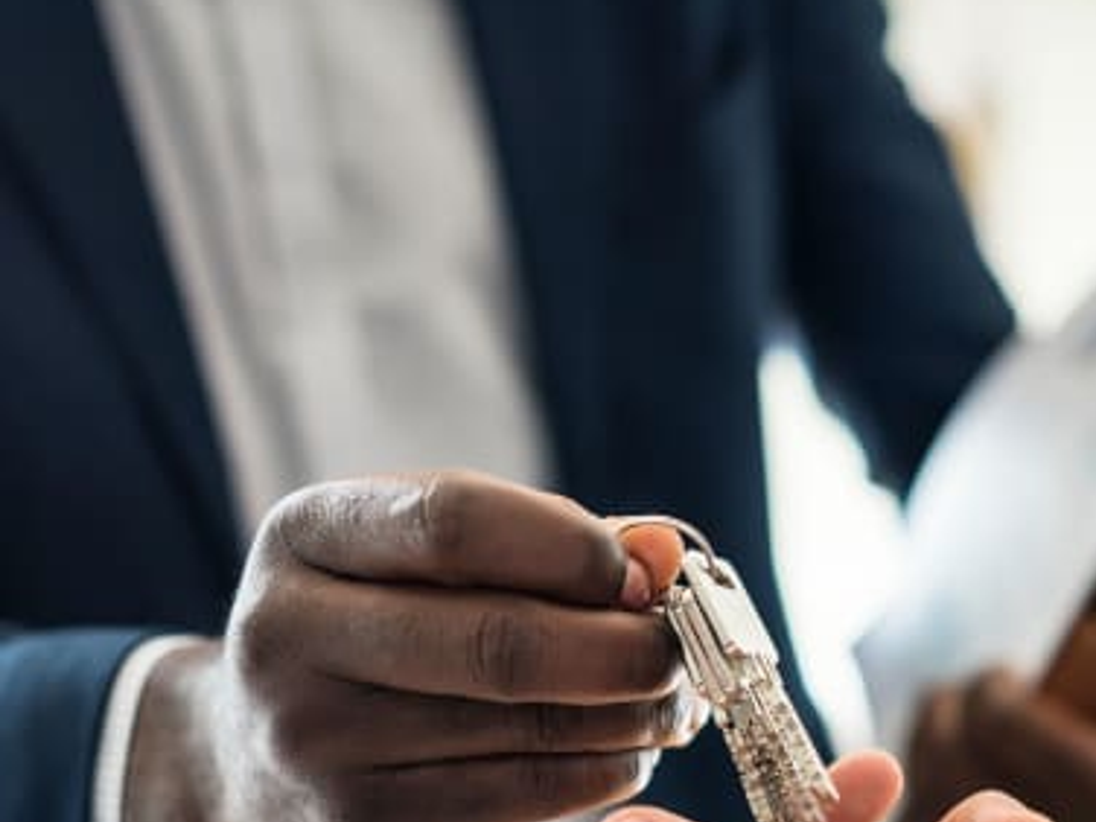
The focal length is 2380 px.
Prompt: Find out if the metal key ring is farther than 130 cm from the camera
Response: no

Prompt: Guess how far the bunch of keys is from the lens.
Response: 53.6 cm or so.

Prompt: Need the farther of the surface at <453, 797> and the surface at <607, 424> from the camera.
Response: Farther: the surface at <607, 424>

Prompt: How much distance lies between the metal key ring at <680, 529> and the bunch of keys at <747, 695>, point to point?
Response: Best guess: 5.2 cm.

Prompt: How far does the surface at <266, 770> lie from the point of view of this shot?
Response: Close to 58.3 cm.

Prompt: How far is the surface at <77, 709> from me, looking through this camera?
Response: The depth is 65.1 cm.

